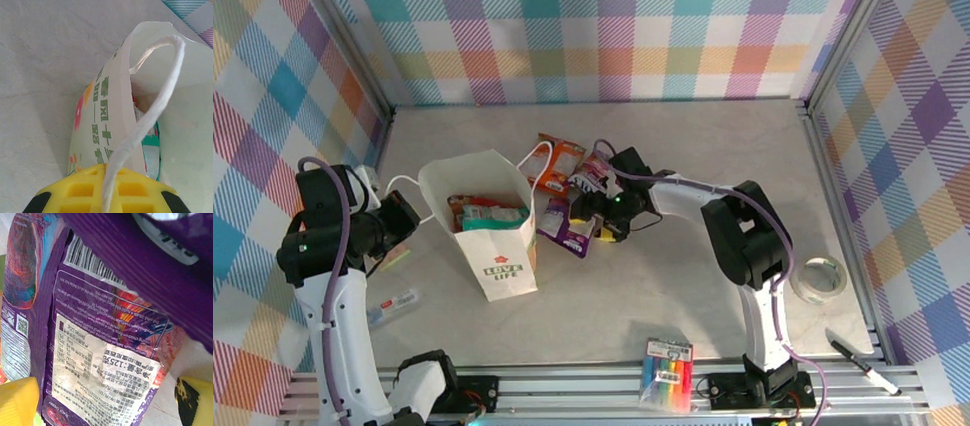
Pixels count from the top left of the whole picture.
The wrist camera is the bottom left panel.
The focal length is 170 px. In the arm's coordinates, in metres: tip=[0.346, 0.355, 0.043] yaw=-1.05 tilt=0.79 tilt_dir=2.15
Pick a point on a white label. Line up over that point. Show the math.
White label: pixel (107, 361)
Going straight down, the gripper lands at: (106, 385)
Error right in the picture ≈ 0.006 m
Error up in the picture ≈ 0.024 m
Picture right, in the arm's axes = (cos(yaw), sin(yaw)) = (cos(-1.05), sin(-1.05)) = (0.498, -0.867)
Picture up, in the arm's axes = (-sin(yaw), cos(yaw)) = (0.867, 0.498)
Move = error right × picture right + error up × picture up = 0.006 × (0.498, -0.867) + 0.024 × (0.867, 0.498) = (0.024, 0.007) m
Target = tip + move = (0.346, 0.355) + (0.024, 0.007) = (0.370, 0.362) m
Length of the move = √(0.024² + 0.007²) = 0.025 m
Already lined up (within 0.02 m)? 0.025 ≥ 0.02, so no
